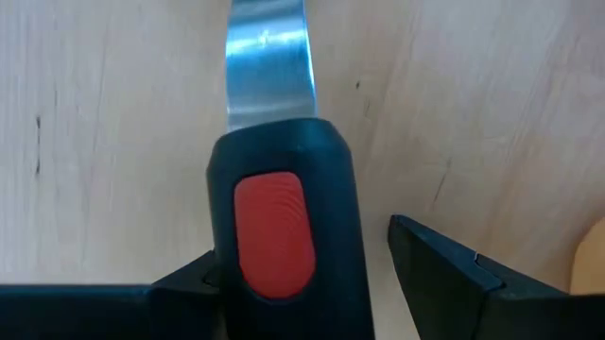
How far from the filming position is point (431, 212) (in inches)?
4.15

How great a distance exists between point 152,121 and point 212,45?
0.105 feet

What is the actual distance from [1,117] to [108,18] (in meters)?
0.051

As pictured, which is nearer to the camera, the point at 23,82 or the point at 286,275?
the point at 286,275

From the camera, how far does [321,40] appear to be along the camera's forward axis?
9.5cm

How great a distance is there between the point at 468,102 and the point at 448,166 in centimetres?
2.2

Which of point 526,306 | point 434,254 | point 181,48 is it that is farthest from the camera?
point 181,48

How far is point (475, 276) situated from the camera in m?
0.063

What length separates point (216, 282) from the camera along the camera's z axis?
0.061 m

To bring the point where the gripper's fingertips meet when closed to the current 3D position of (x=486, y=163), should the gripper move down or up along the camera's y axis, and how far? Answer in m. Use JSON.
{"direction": "up", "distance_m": 0.022}

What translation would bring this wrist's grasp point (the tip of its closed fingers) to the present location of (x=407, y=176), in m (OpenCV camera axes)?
(0.024, -0.018, -0.006)

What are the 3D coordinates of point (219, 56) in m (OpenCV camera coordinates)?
(-0.027, -0.037, 0.097)

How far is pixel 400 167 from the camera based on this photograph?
103 millimetres

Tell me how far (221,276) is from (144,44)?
0.080m

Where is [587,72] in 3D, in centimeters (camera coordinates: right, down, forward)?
(8.8, -3.2, 9.5)

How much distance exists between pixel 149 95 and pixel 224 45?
0.099 feet

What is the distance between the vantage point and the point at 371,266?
0.110m

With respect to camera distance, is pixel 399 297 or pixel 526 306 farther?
pixel 399 297

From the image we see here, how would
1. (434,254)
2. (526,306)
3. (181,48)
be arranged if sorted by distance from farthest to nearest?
(181,48)
(434,254)
(526,306)

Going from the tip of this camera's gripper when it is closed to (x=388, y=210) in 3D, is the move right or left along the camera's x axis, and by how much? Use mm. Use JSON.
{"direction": "right", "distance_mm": 19}

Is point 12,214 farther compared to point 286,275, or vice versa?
point 12,214

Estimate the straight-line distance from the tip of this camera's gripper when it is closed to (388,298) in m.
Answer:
0.034

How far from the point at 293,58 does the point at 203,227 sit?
0.226 ft

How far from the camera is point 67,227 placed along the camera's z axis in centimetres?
11.0

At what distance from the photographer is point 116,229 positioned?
0.361 feet

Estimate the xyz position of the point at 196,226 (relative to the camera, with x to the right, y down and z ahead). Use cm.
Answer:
(-3.9, 1.9, 10.9)

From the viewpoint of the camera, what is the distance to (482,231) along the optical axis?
0.348 ft
